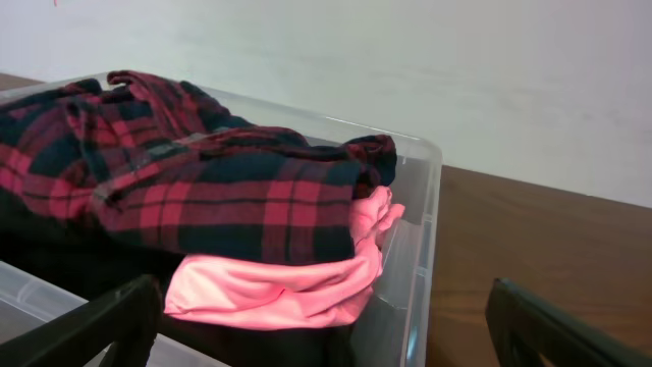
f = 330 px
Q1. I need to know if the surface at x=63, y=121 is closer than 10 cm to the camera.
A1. No

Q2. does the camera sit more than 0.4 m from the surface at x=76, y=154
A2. No

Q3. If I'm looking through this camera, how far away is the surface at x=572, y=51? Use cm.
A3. The camera is 47.9 cm from the surface at x=572, y=51.

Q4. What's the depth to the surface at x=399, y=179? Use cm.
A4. It's roughly 32.0 cm from the lens.

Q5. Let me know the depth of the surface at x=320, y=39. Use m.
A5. Roughly 0.550 m from the viewpoint.

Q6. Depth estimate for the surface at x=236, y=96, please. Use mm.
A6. The depth is 633 mm.

